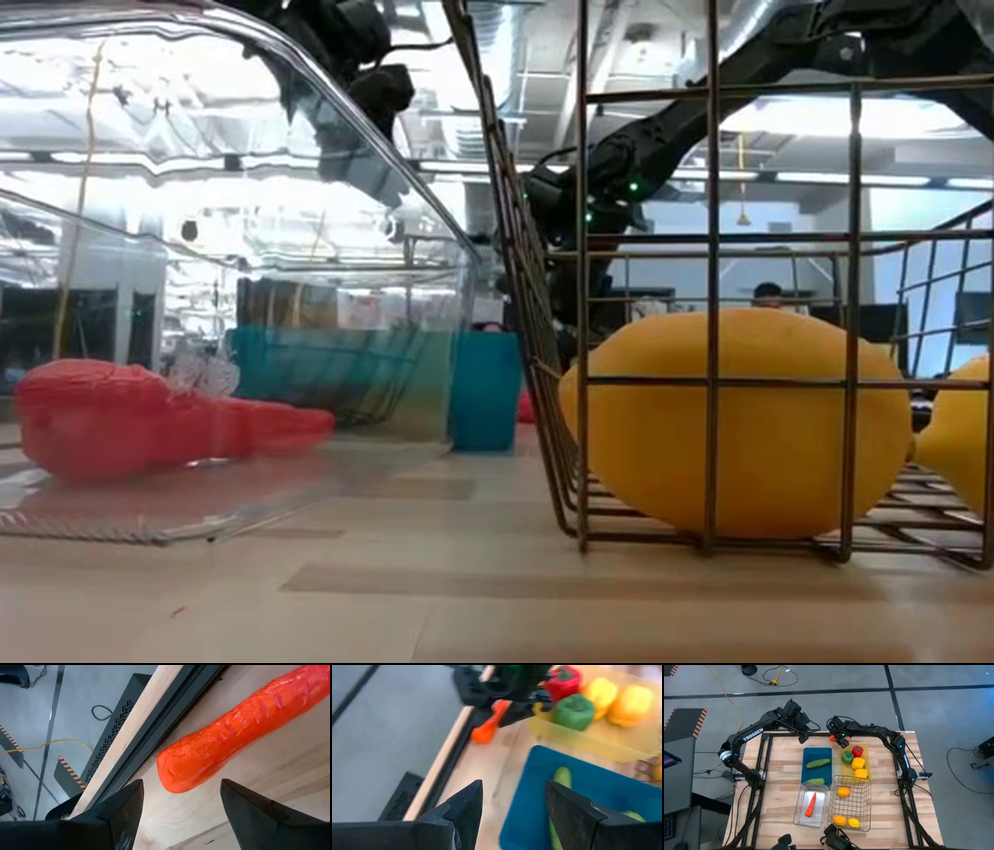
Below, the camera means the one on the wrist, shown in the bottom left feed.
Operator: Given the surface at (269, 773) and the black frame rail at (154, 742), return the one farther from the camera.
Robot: the black frame rail at (154, 742)
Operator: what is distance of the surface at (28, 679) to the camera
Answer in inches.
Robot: about 71.7 in
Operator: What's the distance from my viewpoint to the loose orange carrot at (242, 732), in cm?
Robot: about 9.9 cm
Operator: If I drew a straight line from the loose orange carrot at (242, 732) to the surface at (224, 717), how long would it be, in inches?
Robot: about 0.6 in
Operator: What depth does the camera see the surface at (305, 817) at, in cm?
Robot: about 6.0 cm
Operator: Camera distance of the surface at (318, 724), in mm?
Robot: about 101 mm
